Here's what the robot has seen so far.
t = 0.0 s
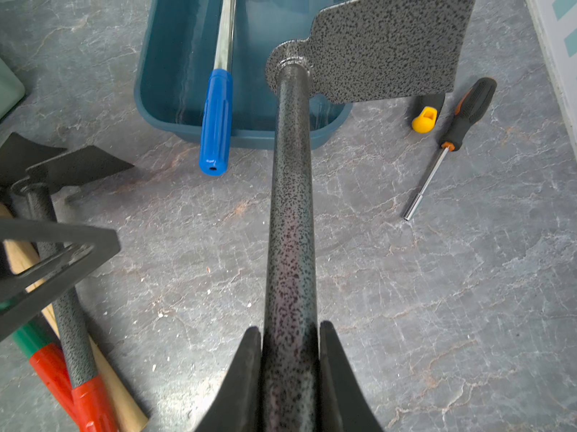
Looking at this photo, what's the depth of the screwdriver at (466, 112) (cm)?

30.0 centimeters

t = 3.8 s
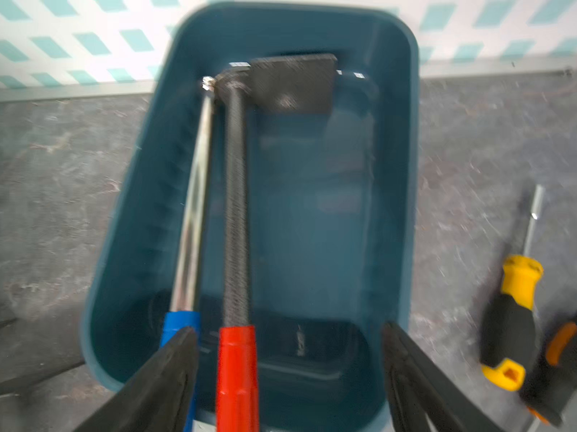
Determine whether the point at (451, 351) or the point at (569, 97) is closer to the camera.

the point at (451, 351)

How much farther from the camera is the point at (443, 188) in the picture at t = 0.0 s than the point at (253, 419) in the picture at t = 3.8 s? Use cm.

15.5 centimeters

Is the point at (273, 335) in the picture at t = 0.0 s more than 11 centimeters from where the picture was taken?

no

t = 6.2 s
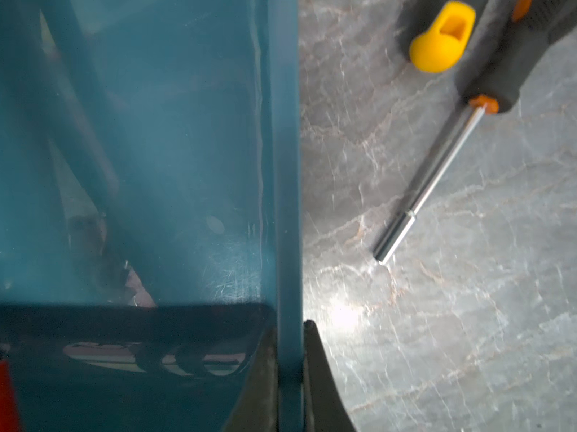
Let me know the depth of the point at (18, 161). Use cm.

14.4 centimeters

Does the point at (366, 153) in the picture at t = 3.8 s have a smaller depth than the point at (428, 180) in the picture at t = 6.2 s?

no

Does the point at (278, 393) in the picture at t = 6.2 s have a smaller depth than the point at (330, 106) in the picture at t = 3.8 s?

yes

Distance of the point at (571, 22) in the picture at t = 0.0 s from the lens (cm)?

35.0 centimeters

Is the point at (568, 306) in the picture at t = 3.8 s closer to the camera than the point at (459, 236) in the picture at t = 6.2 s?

no

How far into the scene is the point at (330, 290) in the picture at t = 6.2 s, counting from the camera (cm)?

16.8 centimeters

